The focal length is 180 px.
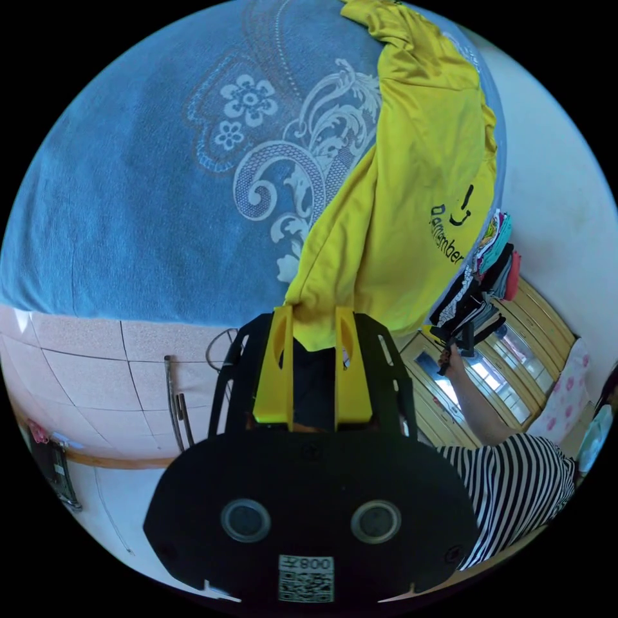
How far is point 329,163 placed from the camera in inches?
5.48

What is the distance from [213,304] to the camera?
16.8cm

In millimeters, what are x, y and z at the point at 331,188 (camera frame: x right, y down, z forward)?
(21, -129, 160)

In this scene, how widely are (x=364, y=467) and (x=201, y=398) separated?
1.75 meters

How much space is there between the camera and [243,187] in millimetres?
117

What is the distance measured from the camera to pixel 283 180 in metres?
0.13

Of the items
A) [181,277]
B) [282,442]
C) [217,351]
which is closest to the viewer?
[282,442]

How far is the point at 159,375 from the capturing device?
0.90 meters

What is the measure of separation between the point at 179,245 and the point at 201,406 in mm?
1843

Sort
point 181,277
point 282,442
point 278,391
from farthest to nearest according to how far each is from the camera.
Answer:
point 181,277 > point 278,391 > point 282,442

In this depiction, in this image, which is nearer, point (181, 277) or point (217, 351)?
point (181, 277)

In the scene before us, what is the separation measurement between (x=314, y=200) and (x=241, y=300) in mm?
129

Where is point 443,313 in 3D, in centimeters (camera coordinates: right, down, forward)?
(73.1, 0.0, 84.0)

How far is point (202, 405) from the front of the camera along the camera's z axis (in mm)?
1393

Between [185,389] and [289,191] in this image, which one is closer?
[289,191]

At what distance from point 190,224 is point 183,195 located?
0.079ft

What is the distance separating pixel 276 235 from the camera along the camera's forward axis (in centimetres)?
16.3

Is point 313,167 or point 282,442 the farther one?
point 313,167

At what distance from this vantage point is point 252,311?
0.664 ft

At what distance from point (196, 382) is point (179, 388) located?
14.8cm

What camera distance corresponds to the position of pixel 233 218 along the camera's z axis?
0.426 ft

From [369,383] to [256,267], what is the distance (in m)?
0.15

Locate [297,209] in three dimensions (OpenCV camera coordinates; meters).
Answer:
(-0.013, -0.101, 0.158)
